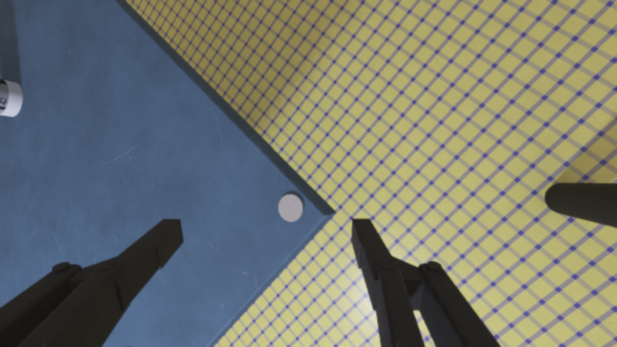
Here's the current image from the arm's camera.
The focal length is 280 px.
(1) Which sits in front relative to the camera, the spot at pixel (x=1, y=267) or the coin at (x=290, y=207)?
Solution: coin at (x=290, y=207)
(2) Distance of the coin at (x=290, y=207) relative to the spot at pixel (x=597, y=342), in cm? Just the number.
Solution: 103.8
(3) How far is it from the spot at pixel (x=293, y=31) over to the spot at pixel (x=176, y=233), in cm? Just the number.
Solution: 116.8
(4) How far off is the spot at pixel (x=229, y=22) from whoever took this picture, in cm? Just the number.
Solution: 125.6
(5) what depth is the spot at pixel (x=274, y=341) at
In cm, please. Just the number.
Solution: 113.5
(6) What's the distance from my viewpoint to the spot at pixel (x=47, y=8), in cm? Just the number.
Solution: 40.0
(7) The spot at pixel (x=293, y=31) is how far from the camera, in cm? Just the number.
Solution: 113.4
(8) How far is the spot at pixel (x=597, y=342) from me, looking through this camera, in cm? Just the number.
Solution: 76.2
